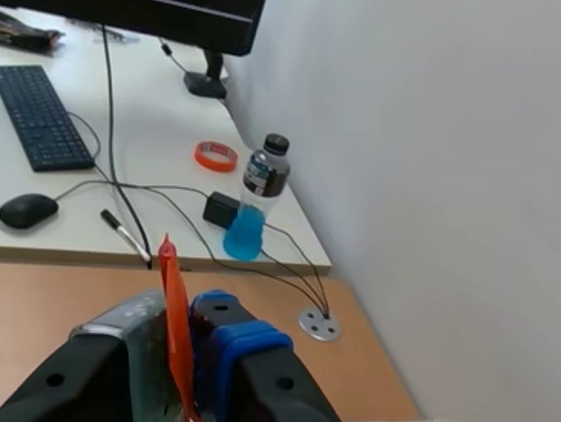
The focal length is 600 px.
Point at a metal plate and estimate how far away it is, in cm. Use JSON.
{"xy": [321, 327], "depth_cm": 97.1}
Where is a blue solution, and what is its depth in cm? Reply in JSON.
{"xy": [242, 241], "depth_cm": 102.1}
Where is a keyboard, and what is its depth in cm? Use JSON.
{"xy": [51, 141], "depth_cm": 109.5}
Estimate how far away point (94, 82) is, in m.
1.345
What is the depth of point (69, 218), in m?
0.972
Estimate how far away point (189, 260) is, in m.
0.989
